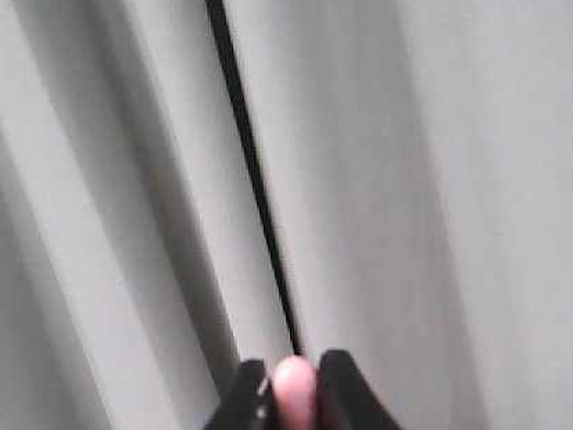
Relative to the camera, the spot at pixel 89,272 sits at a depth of 446mm.
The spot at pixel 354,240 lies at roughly 452mm from the camera.
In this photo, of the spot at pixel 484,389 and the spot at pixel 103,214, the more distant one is the spot at pixel 484,389.
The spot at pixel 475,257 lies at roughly 483mm from the camera.
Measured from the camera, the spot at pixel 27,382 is 490mm away.
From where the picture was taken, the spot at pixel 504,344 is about 494mm away.
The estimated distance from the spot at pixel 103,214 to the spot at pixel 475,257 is 256mm.
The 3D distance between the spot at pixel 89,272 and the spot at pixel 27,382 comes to 109mm.
